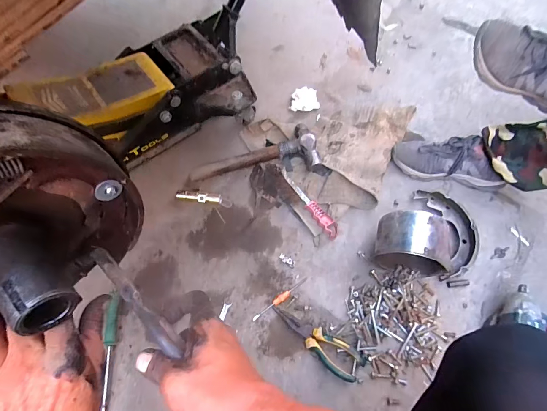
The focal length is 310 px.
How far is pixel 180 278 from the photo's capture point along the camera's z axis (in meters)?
0.664

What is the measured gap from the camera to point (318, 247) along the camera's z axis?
0.681 meters

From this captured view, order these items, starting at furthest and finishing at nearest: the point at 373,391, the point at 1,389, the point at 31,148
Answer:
the point at 373,391 → the point at 1,389 → the point at 31,148

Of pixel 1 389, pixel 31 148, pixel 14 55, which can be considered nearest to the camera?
pixel 31 148

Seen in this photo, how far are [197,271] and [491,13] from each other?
118.1 cm

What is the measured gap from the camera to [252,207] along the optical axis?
725mm

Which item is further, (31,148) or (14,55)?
(14,55)

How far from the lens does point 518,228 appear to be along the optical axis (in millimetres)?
697

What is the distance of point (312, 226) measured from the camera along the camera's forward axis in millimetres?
689

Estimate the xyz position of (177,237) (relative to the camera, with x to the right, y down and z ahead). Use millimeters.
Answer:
(-215, 72, 699)

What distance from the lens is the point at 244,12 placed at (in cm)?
99.0

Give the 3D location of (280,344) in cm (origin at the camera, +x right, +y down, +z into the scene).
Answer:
(1.4, 27.0, 60.6)

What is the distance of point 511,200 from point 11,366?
0.906m

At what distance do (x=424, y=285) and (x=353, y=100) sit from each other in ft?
1.702

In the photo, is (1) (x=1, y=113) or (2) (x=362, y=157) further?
(2) (x=362, y=157)

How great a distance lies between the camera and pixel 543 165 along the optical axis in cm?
61.5

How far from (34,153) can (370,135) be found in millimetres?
678

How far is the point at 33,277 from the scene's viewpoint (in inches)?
9.05

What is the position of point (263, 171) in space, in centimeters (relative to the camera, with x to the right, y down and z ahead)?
(-2.4, -8.2, 75.7)

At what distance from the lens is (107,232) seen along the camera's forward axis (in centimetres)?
33.6

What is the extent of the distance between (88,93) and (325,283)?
62.6cm

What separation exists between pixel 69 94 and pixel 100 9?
53.8 centimetres

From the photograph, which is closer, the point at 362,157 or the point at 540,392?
the point at 540,392
